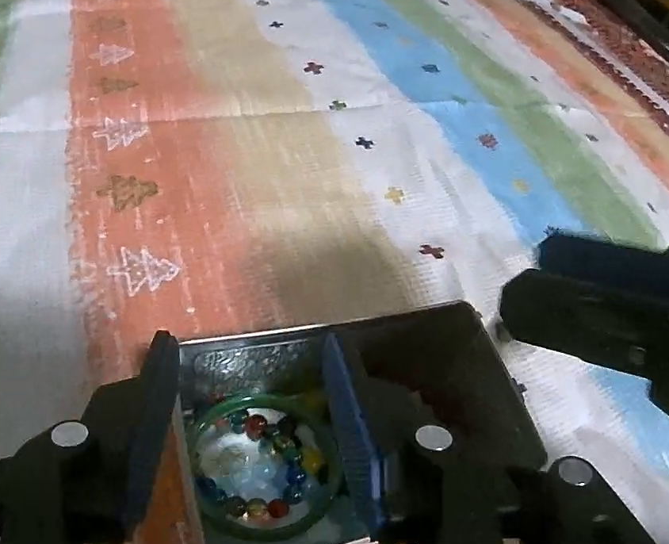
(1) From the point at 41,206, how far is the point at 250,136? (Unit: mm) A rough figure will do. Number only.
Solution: 170
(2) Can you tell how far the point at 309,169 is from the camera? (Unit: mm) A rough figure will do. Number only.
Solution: 362
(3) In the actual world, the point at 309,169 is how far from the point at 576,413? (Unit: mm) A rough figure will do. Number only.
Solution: 259
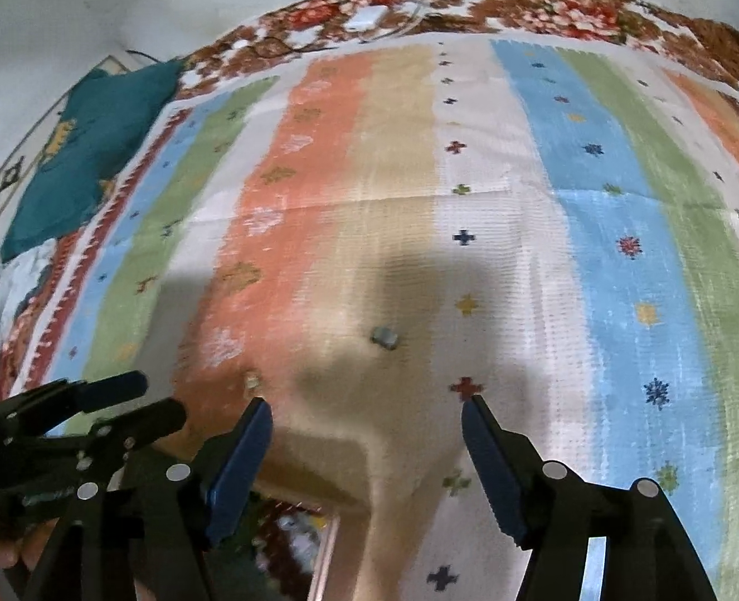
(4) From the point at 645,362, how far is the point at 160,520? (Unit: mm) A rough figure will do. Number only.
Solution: 260
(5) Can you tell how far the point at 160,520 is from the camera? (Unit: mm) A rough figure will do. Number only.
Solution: 51
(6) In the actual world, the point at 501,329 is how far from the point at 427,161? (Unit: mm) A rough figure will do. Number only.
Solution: 183
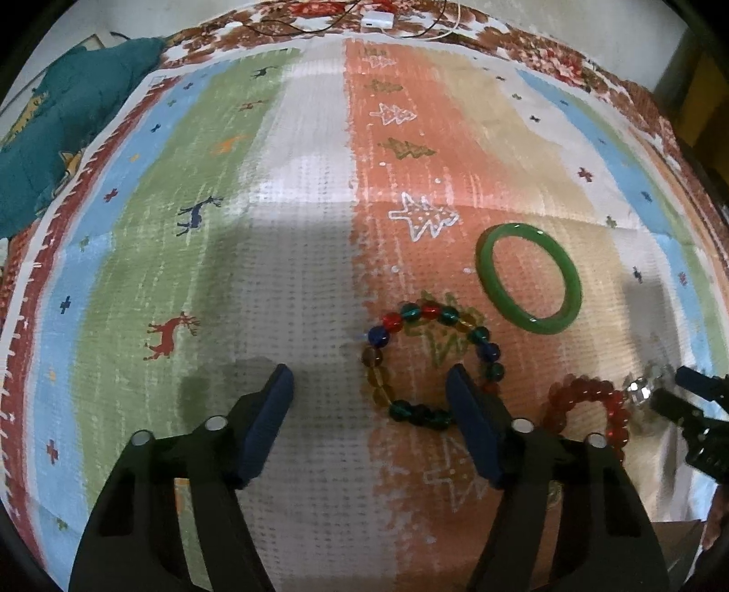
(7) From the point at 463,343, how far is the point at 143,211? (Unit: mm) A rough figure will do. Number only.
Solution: 234
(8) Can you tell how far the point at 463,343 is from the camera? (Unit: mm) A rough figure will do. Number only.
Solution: 128
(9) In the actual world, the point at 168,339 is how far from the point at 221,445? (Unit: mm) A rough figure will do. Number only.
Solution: 82
